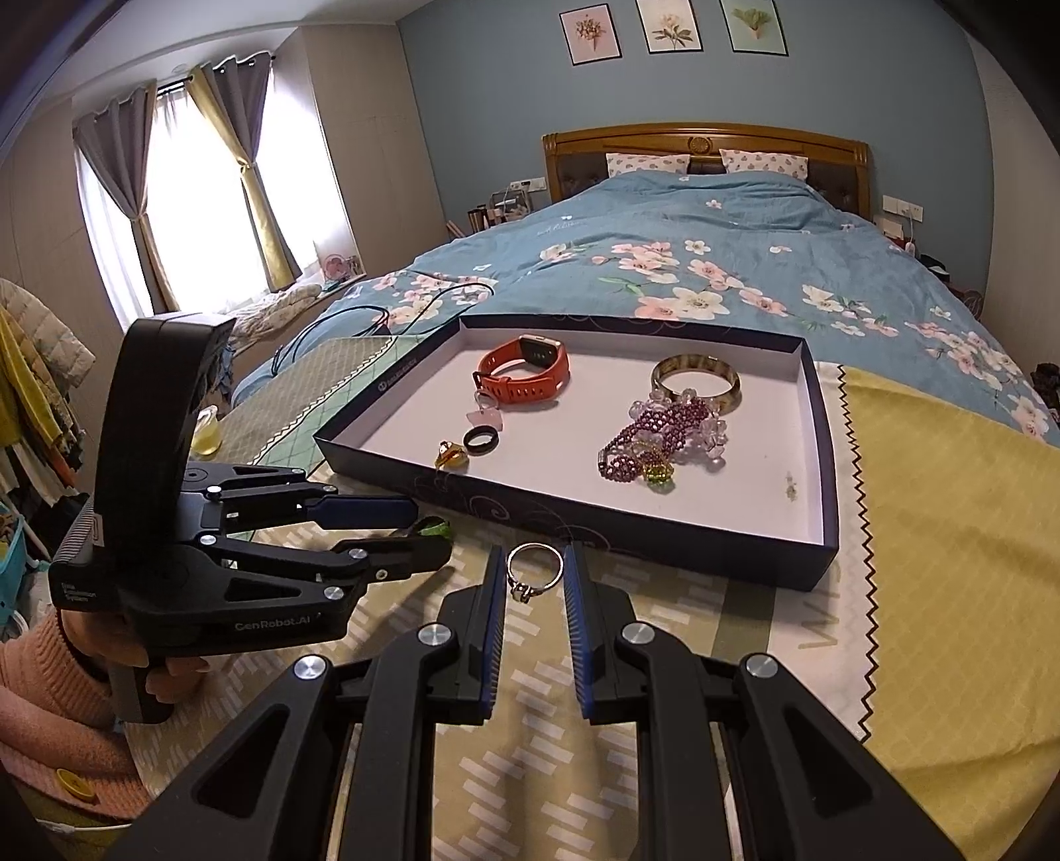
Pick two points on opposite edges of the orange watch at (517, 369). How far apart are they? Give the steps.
Actual size ≈ 6.8 cm
Endpoints: (473, 376), (567, 362)
Apparent size = √((567 - 473)² + (376 - 362)²) = 95 px
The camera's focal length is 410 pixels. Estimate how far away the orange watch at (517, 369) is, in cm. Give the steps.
Depth = focal length × actual size / apparent size = 410 × 6.8 / 95 = 29.3 cm
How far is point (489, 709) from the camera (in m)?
0.069
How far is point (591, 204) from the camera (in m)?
1.432
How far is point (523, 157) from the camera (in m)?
2.039
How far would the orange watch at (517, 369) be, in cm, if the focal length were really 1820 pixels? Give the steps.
Depth = focal length × actual size / apparent size = 1820 × 6.8 / 95 = 130.3 cm
